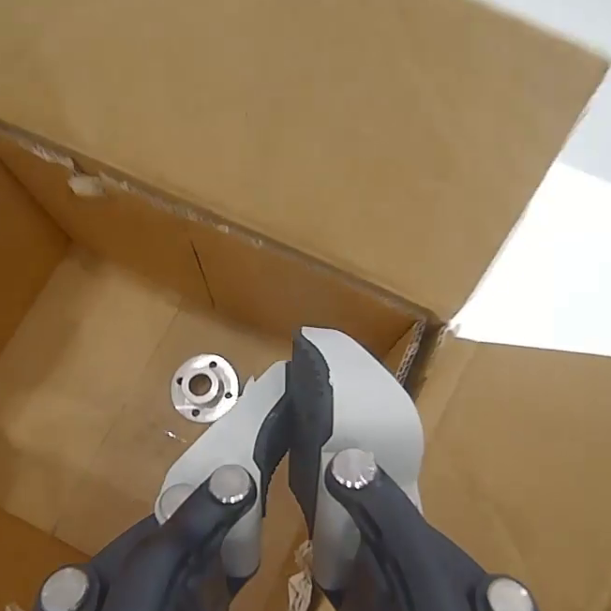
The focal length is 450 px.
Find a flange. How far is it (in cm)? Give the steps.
Location: (201, 386)
Opposite edges: (176, 410), (231, 366)
Size in pixels = √((231 - 176)² + (410 - 366)²) = 70 px
True size ≈ 5.7 cm
Distance = focal length × true size / size in pixels = 450 × 5.7 / 70 = 36.6 cm
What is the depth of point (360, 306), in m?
0.25
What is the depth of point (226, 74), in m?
0.19
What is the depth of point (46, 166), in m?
0.26
